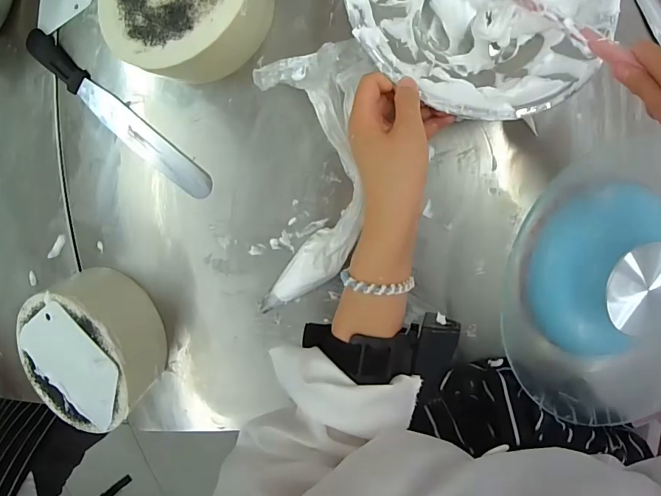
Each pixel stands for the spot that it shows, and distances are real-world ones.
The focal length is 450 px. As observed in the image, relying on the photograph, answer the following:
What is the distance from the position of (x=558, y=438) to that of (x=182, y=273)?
0.40 m

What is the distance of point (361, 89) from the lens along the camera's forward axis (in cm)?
31.4

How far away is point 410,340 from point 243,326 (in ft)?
0.68

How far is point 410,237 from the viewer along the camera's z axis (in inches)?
11.73

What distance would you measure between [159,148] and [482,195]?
0.33 metres

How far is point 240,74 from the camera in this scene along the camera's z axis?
413 mm

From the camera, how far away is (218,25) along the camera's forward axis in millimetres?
314

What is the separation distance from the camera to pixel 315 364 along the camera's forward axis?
30.9cm

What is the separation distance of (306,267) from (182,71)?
0.683 ft

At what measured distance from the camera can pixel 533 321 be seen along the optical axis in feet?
1.39

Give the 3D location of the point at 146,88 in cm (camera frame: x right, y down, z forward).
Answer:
(-20.3, -15.6, 42.9)

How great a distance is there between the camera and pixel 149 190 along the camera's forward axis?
44.9 cm

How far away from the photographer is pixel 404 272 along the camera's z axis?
30.7cm

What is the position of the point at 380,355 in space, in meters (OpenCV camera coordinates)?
(0.033, 0.076, 0.313)

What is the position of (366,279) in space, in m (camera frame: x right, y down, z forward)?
(0.024, 0.021, 0.300)

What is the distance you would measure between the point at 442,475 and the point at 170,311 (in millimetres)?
343

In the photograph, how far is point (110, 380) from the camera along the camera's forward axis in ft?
1.24
